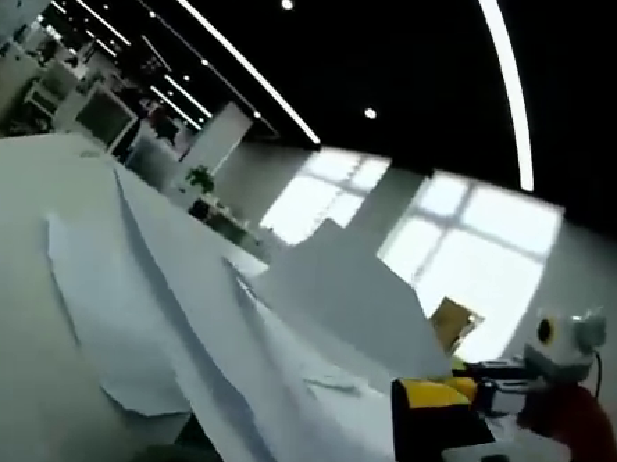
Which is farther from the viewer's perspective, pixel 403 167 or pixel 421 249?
pixel 403 167

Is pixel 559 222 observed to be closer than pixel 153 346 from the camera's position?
No

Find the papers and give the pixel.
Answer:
(260,383)

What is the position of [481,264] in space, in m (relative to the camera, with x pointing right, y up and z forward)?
(1.659, -0.308, 2.457)

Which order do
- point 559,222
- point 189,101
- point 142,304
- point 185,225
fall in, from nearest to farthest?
point 142,304
point 185,225
point 559,222
point 189,101

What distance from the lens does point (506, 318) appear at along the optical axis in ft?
6.707

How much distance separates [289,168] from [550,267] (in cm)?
443.6

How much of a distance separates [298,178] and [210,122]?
2.237 metres

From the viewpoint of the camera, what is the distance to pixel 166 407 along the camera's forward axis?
127 millimetres

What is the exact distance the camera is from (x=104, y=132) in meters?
1.650

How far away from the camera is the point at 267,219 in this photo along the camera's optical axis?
15.928ft

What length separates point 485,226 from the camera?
8.583 ft

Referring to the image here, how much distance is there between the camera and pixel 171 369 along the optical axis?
0.543 feet

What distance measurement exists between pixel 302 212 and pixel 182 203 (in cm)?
192.4

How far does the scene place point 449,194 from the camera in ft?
10.073

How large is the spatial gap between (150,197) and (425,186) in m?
3.203

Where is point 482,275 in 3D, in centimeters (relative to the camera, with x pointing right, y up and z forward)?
(164.0, -40.8, 239.3)

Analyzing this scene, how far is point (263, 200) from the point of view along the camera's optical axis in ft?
17.198
